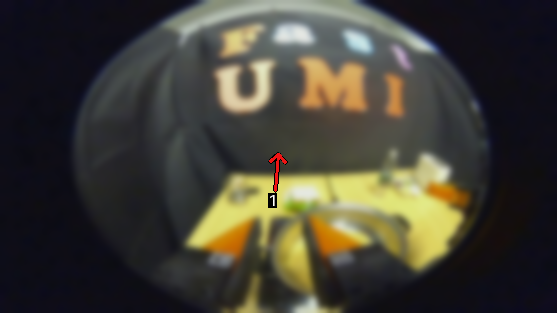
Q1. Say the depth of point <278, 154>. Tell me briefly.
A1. I'd estimate 0.683 metres.

